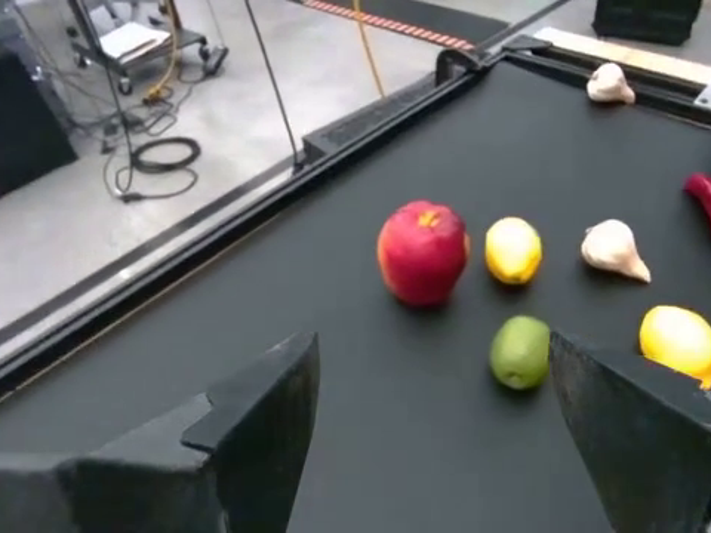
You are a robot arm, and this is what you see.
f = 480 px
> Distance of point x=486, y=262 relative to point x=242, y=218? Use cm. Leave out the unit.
25.7
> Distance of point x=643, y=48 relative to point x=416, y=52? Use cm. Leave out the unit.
128.4
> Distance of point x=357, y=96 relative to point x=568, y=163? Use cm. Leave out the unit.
210.7
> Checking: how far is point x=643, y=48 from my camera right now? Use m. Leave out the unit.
2.598
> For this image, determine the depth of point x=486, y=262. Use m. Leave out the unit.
0.435
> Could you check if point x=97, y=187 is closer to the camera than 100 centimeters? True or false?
False
